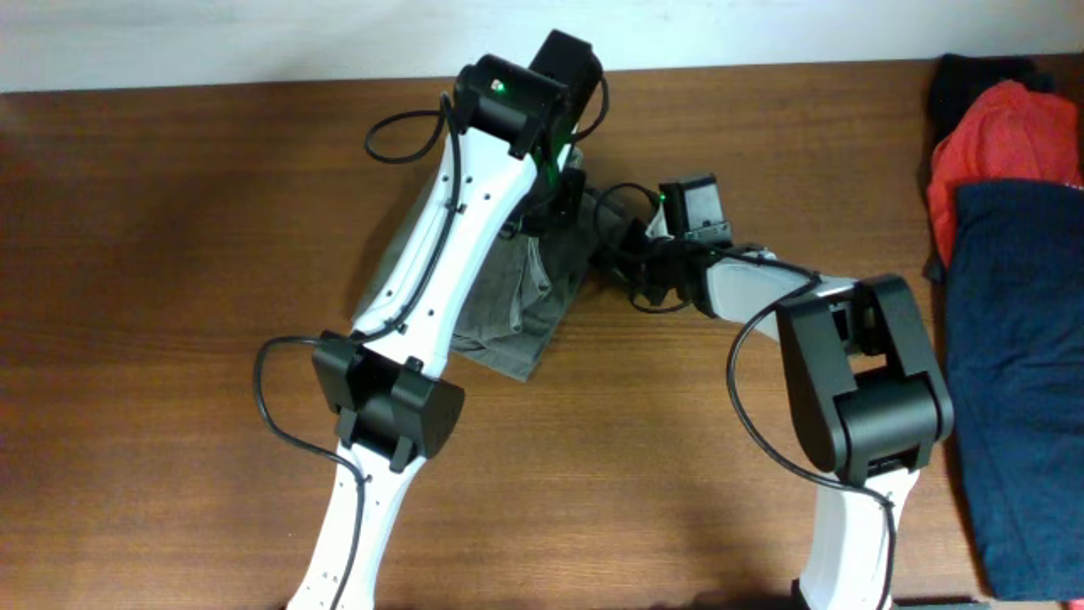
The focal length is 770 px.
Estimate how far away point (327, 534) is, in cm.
64.2
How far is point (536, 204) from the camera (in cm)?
69.7
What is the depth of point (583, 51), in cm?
63.2
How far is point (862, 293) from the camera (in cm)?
57.2
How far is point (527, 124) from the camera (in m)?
0.553
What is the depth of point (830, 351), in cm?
53.7
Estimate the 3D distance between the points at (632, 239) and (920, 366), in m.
0.412
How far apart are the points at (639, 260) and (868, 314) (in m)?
0.344
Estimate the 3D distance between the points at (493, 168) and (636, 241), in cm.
38.0
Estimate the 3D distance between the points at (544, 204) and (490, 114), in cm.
16.0
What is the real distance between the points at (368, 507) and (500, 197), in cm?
27.3
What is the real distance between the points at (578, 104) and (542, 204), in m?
0.097
